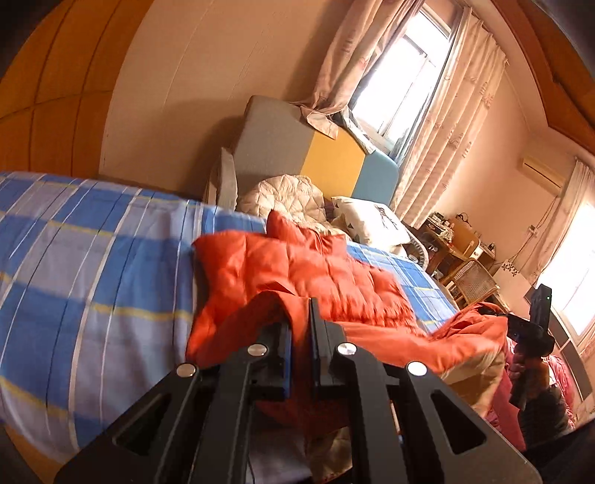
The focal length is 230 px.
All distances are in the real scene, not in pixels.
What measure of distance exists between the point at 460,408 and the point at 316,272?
1.066 feet

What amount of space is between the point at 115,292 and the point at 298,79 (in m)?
1.48

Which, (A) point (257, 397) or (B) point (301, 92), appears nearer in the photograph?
(A) point (257, 397)

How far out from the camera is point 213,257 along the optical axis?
0.33 metres

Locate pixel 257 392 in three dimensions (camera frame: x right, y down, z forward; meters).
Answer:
(-0.012, 0.046, 0.062)

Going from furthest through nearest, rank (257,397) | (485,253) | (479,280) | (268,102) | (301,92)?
(485,253) → (479,280) → (301,92) → (268,102) → (257,397)

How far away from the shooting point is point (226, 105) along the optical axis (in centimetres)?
118.0

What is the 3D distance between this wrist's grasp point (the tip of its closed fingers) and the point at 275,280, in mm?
185

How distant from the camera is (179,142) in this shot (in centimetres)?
122.3

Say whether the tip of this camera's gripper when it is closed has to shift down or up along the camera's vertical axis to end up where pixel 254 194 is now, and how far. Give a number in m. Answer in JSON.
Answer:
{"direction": "up", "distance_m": 0.255}

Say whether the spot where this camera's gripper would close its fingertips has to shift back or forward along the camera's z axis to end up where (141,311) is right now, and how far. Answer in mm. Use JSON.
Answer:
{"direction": "forward", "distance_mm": 109}

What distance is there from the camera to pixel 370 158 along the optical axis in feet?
4.49

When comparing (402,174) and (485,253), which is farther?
(485,253)

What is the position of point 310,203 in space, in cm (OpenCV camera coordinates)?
(6.9, -22.3, 114.2)

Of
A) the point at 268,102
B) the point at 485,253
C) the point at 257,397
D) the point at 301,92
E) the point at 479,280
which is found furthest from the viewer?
the point at 485,253

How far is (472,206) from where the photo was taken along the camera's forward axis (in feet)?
7.28

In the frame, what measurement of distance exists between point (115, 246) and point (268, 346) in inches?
14.43

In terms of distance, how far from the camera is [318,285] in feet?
1.13

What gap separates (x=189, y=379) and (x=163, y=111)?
1566 millimetres

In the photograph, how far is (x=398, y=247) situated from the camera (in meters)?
1.36

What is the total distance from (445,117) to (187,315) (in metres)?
1.99

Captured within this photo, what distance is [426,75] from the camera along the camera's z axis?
1223 mm

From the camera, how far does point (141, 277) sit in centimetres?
28.5

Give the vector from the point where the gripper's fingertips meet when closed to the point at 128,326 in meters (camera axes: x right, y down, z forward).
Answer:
(-0.200, 0.057, 0.077)

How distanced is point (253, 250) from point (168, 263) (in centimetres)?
14.4

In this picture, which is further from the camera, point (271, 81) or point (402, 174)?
point (402, 174)
